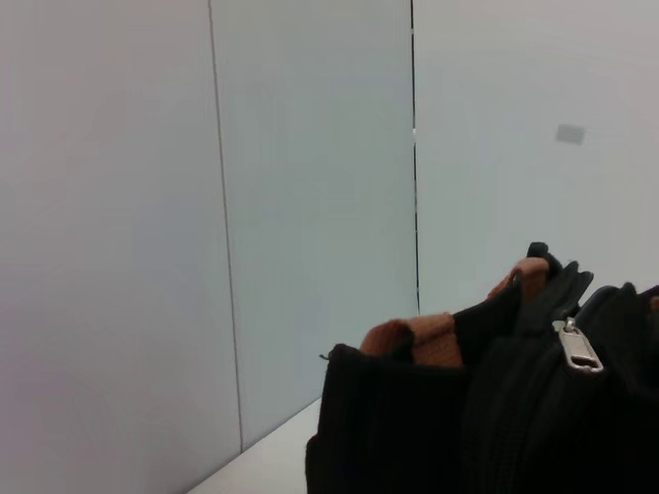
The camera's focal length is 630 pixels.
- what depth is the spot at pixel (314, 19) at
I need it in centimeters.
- The camera is 67.8 centimetres from the spot at pixel (314, 19).
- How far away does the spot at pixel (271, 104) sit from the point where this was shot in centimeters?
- I'd say 61.8 centimetres.
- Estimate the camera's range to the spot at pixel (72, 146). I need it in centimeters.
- That's 42.3 centimetres.
